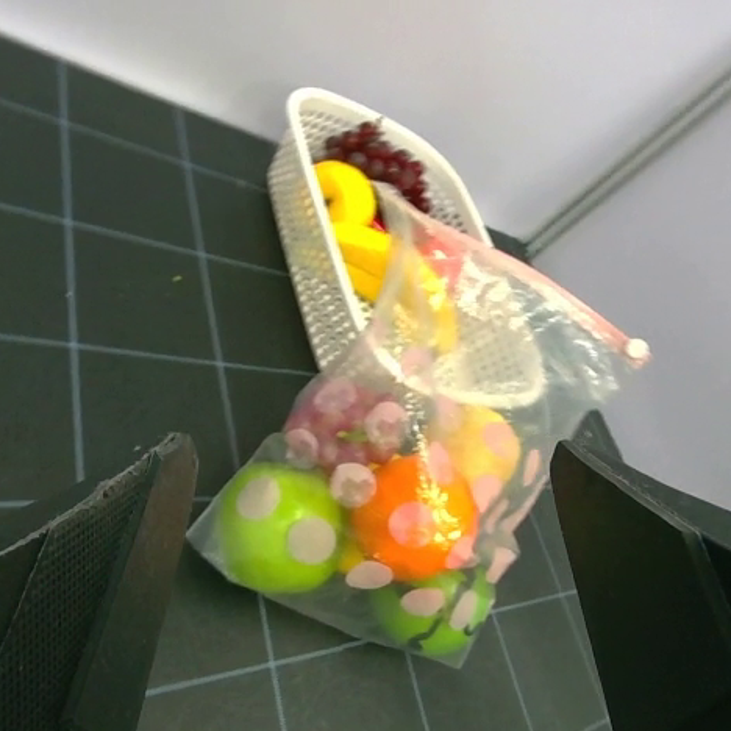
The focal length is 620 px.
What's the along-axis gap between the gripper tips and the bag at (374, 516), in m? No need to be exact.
0.08 m.
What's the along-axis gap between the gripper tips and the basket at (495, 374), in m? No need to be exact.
0.19 m.
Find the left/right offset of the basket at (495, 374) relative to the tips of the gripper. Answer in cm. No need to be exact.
8 cm to the right.
